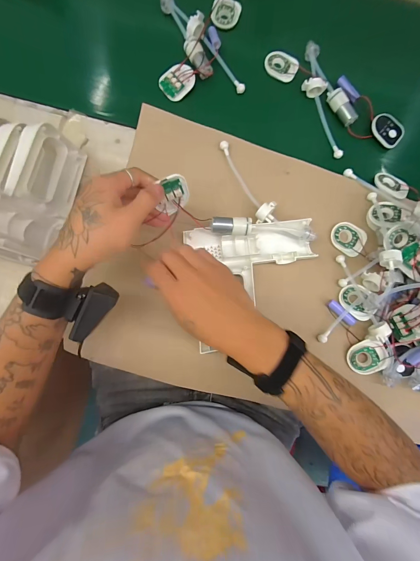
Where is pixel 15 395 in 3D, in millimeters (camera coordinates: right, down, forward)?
(-206, 121, 287)

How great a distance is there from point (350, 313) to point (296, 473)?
0.772ft

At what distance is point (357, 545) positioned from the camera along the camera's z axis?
0.235m

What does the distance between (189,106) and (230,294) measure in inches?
14.33

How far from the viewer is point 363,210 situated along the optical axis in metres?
0.454

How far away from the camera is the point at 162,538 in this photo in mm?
224

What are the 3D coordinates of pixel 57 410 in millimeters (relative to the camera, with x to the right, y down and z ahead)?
(-414, 351, 735)

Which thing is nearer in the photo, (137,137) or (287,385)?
(287,385)

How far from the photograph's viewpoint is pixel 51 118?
1.385ft

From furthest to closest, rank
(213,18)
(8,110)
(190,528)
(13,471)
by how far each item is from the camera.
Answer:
(213,18), (8,110), (13,471), (190,528)

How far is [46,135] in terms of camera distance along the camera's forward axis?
369 mm

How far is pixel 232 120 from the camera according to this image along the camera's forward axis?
489 millimetres

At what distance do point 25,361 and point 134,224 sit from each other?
18.6 cm

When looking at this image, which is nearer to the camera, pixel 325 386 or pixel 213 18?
pixel 325 386

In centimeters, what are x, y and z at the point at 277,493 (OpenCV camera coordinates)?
(7.5, 23.7, 30.3)

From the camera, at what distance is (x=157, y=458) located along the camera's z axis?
335 millimetres

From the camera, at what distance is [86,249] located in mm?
282

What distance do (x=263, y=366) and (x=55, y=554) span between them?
8.88 inches

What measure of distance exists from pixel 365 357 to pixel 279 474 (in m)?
0.211

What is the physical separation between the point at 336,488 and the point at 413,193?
0.451m

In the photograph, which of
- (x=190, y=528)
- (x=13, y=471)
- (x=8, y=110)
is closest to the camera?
(x=190, y=528)

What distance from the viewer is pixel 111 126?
434 millimetres

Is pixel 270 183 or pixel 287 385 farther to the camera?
pixel 270 183
